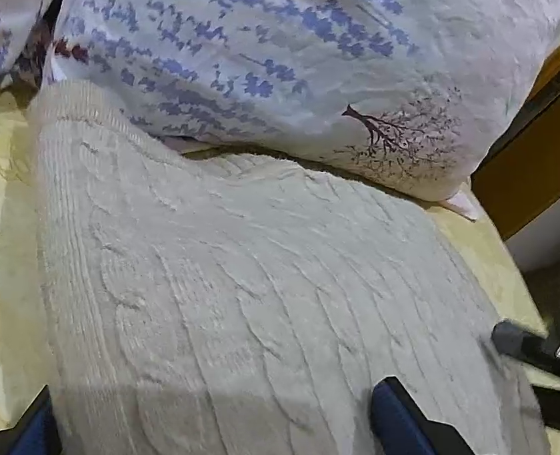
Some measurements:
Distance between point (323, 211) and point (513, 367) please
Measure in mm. About 144 mm, straight-line.
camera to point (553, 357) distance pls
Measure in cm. Maybe 17.3 cm.
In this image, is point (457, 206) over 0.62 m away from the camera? nope
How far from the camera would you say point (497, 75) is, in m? About 0.262 m.
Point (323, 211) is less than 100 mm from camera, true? nope
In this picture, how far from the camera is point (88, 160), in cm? Its depth is about 12.8 cm.
